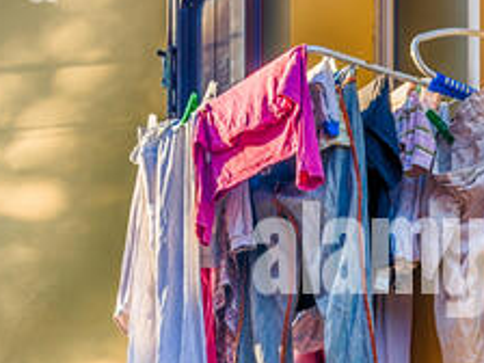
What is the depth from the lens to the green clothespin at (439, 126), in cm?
285.0
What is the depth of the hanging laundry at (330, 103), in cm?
269.9
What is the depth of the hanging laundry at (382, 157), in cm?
283.4
